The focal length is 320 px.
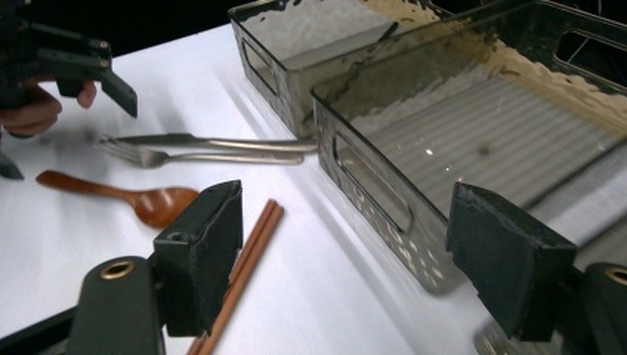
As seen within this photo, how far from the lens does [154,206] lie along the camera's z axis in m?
0.256

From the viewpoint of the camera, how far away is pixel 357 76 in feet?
0.834

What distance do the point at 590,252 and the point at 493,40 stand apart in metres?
0.209

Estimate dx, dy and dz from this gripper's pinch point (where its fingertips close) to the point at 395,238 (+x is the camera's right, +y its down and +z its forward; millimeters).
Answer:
(46, 32, 100)

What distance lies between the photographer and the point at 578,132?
0.291m

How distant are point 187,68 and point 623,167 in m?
0.464

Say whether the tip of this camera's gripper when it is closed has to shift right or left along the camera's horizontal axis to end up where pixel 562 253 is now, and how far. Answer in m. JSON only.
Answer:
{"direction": "right", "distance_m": 0.041}

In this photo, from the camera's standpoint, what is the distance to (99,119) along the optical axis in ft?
1.182

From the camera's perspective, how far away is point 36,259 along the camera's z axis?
24.7 cm

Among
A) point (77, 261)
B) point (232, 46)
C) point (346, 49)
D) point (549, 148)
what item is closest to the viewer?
point (77, 261)

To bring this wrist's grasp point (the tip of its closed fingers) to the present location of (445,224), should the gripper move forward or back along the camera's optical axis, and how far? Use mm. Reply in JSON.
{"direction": "forward", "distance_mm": 43}

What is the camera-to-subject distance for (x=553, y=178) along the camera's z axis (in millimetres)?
259

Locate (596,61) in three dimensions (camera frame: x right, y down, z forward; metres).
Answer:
(1.090, -0.450, 1.223)

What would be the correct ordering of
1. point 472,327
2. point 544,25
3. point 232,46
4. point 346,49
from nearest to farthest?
point 472,327 → point 544,25 → point 346,49 → point 232,46

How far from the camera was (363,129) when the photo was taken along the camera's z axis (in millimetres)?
298

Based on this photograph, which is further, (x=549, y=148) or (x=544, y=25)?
(x=544, y=25)

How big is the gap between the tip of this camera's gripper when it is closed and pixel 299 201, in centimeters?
15.2

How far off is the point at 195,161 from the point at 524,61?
0.358 metres

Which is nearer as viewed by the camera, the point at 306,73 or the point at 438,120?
the point at 306,73

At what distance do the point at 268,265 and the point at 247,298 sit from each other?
2.6 centimetres

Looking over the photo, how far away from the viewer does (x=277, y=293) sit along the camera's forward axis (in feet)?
0.704

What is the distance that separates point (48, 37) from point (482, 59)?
1.301 ft

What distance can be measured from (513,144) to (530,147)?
0.013 metres

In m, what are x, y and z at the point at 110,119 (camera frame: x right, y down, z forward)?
(-0.228, -0.067, 0.359)

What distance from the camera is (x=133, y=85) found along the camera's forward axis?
0.402 metres

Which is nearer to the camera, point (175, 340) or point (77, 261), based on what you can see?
point (175, 340)

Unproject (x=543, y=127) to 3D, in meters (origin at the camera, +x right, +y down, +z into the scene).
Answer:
(0.216, -0.047, 0.297)
